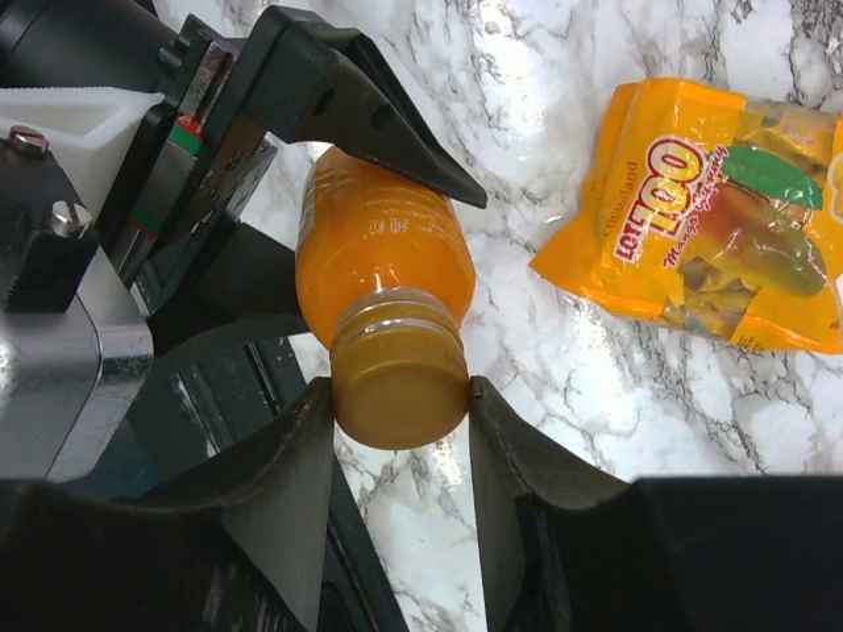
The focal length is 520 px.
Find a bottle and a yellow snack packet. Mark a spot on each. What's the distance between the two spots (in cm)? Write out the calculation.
Bottle: pixel (385, 269), depth ≈ 15.9 cm
Yellow snack packet: pixel (706, 229), depth ≈ 27.9 cm
Gap across the image ≈ 16.9 cm
Depth gap = 27.9 - 15.9 = 12.0 cm
Straight-line distance = sqrt(gap across the image^2 + depth gap^2) = sqrt(16.9^2 + 12.0^2) = 20.7 cm
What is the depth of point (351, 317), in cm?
14.9
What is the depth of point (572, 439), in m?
0.397
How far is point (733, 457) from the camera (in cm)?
38.8
